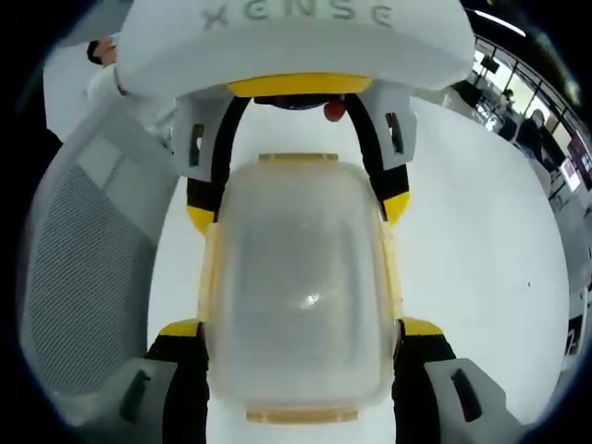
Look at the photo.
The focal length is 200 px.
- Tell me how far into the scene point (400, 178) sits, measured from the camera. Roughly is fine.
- 103 mm
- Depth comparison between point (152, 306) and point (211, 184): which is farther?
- Point (152, 306)
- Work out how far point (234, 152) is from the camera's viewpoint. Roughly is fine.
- 248 mm
